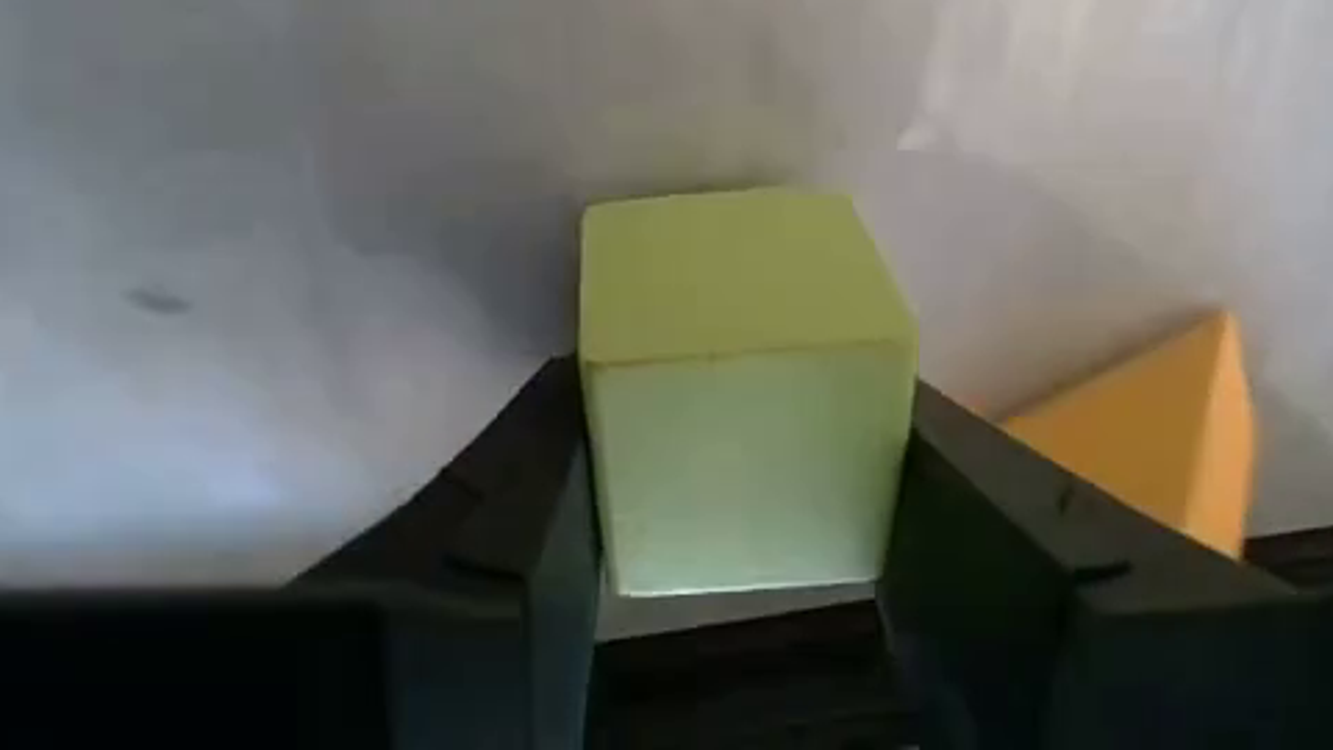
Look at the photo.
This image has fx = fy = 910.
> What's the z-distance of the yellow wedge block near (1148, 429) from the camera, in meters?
approximately 0.114m
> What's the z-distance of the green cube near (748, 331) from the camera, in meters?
approximately 0.077m
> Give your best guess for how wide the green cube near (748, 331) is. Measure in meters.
approximately 0.028m
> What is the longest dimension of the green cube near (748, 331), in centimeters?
approximately 4.1cm
